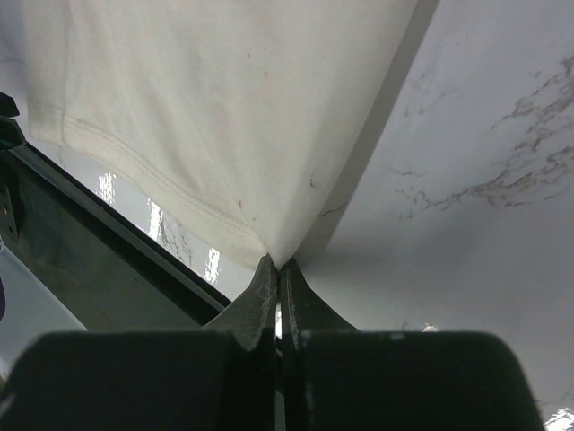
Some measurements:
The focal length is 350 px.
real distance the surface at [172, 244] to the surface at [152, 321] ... 7.1cm
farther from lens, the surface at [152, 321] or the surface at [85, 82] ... The surface at [152, 321]
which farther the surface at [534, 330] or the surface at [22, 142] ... The surface at [22, 142]
